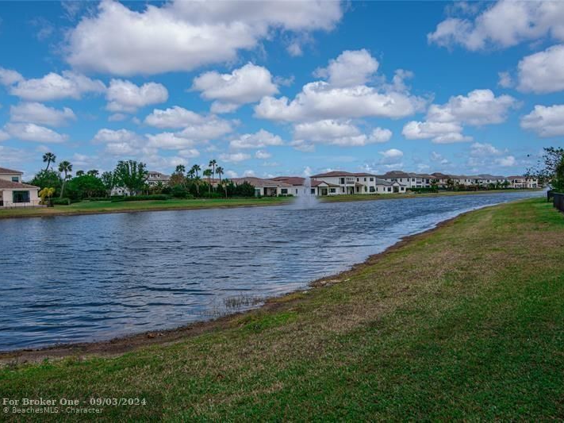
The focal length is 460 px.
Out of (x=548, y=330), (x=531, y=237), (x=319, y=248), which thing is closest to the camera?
(x=548, y=330)

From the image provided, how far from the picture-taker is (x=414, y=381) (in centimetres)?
609

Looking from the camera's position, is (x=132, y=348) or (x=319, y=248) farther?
(x=319, y=248)

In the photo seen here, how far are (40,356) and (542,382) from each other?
31.4 ft

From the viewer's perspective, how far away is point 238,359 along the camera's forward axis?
7772 millimetres

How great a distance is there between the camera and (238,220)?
56.6 metres

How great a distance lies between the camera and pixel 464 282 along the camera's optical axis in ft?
40.3

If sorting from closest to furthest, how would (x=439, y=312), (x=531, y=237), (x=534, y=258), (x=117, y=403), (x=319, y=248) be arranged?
1. (x=117, y=403)
2. (x=439, y=312)
3. (x=534, y=258)
4. (x=531, y=237)
5. (x=319, y=248)

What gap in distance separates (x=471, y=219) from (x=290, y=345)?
3451 centimetres

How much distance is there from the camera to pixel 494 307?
9.29 metres

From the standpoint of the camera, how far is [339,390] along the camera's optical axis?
6022 millimetres

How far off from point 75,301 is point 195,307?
16.4ft

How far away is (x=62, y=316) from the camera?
14.2 meters

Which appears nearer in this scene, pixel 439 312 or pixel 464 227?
pixel 439 312

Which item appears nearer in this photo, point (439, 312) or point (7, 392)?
point (7, 392)

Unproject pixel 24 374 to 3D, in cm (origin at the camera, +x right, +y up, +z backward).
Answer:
(-452, -285, -796)

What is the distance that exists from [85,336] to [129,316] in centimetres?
194

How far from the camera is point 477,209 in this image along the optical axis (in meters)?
55.8

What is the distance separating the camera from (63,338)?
1178 cm

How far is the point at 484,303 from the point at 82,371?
26.2 ft

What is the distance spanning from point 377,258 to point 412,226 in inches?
820

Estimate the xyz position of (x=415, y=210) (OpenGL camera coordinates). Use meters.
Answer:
(19.68, 0.10, -67.76)

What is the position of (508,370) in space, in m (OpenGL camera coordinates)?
(3.03, -2.12, -6.15)
